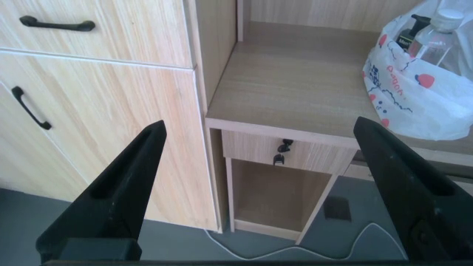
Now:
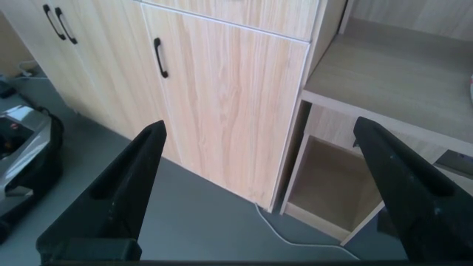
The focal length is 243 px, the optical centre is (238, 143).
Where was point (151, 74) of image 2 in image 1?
[30, 127]
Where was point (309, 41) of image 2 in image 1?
[192, 68]
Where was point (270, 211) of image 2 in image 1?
[220, 232]
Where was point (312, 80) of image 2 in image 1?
[215, 103]
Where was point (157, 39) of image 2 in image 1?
[17, 88]
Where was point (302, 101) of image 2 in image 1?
[210, 129]
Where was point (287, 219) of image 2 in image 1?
[240, 234]
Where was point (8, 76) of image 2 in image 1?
out of view
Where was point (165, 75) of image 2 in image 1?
[48, 126]
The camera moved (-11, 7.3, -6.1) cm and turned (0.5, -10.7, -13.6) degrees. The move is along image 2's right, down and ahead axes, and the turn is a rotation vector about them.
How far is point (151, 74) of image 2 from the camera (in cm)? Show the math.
In image 1: (30, 127)
Lens distortion: small
Corrected for the turn = (30, 127) rotated by (-0.5, 10.7, 13.6) degrees = (106, 93)
Disparity in x = 106 − 151 = -45 px
Pixels from centre = 106 − 238 = -132 px
Depth = (focal length × move right − pixels from centre × move ahead) ÷ disparity = (243 × (-11) − (-132) × (-6.1)) ÷ (-45) = (-2673 − 805.2) ÷ (-45) = -3478.2 ÷ (-45) = 77.3 cm
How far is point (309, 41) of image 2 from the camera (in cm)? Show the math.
In image 1: (192, 68)
Lens distortion: small
Corrected for the turn = (192, 68) rotated by (-0.5, 10.7, 13.6) degrees = (256, 68)
Disparity in x = 256 − 309 = -53 px
Pixels from centre = 256 − 238 = 18 px
Depth = (focal length × move right − pixels from centre × move ahead) ÷ disparity = (243 × (-11) − 18 × (-6.1)) ÷ (-53) = (-2673 − (-109.8)) ÷ (-53) = -2563.2 ÷ (-53) = 48.4 cm
